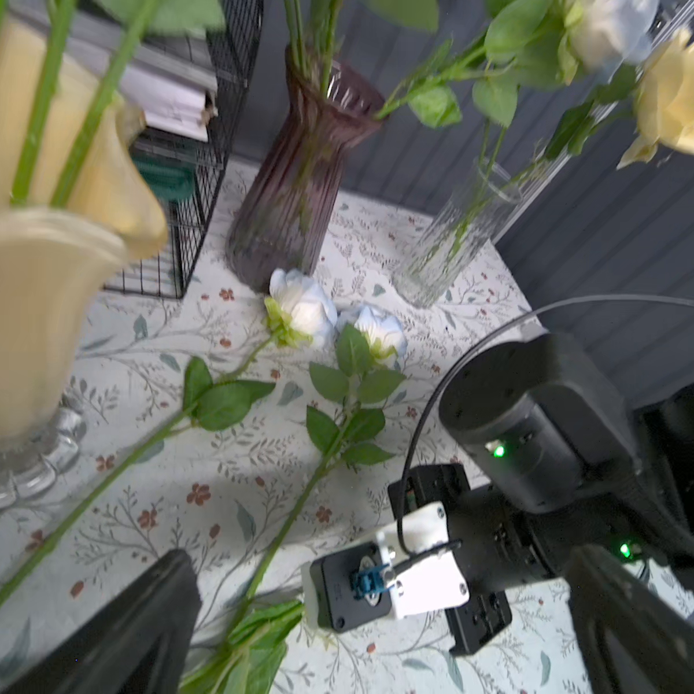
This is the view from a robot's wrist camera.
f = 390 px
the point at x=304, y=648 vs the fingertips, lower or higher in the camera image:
Lower.
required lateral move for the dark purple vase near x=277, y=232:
Left.
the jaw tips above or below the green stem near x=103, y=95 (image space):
Below.
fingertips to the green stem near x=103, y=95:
19.3 cm.
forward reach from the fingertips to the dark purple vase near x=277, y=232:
34.4 cm.
